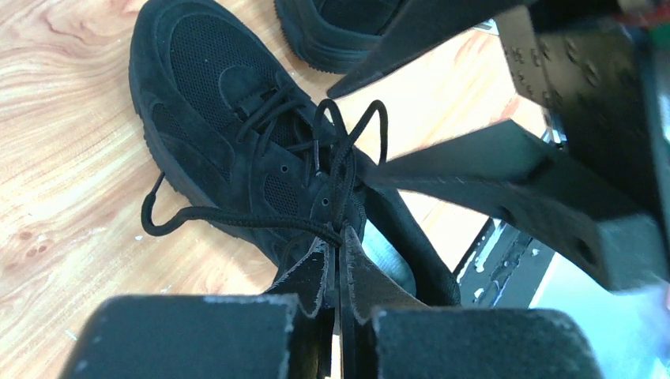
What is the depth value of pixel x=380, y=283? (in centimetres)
8.6 cm.
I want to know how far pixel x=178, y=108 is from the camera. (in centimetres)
19.5 cm.
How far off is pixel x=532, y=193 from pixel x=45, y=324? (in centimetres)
27.0 cm.
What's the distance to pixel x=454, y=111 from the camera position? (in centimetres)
38.1 cm.
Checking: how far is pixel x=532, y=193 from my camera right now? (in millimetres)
99 mm.
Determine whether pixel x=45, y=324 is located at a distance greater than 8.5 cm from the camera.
Yes.
